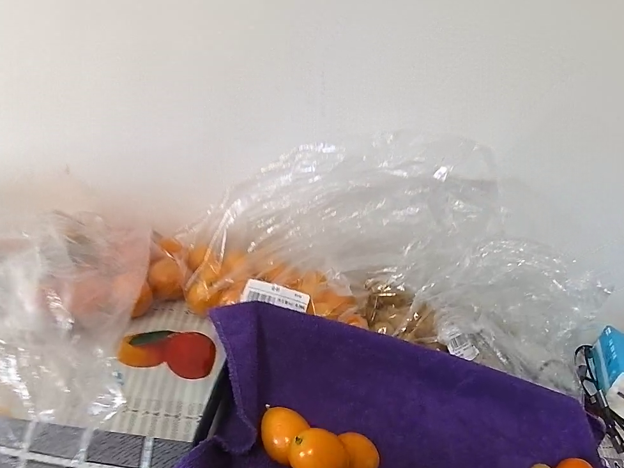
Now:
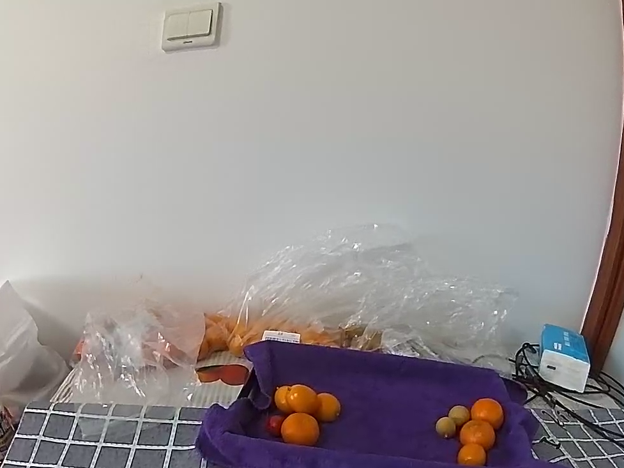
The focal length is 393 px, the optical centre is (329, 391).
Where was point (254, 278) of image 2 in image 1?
[244, 188]
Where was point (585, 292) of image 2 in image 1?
out of view
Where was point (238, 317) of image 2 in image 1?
[208, 249]
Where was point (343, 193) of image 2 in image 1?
[413, 84]
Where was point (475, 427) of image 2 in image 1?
out of view
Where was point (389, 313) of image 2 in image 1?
[448, 281]
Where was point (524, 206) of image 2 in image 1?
out of view
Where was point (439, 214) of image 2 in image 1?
[538, 155]
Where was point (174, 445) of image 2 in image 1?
out of view
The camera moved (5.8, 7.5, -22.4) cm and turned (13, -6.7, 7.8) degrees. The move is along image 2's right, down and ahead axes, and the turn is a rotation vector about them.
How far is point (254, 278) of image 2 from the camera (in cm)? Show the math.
In image 1: (244, 188)
Lens distortion: too large to triangulate
Estimated depth ≈ 56.5 cm
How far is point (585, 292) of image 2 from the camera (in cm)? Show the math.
In image 1: out of view, so can't triangulate
Estimated depth ≈ 66.9 cm
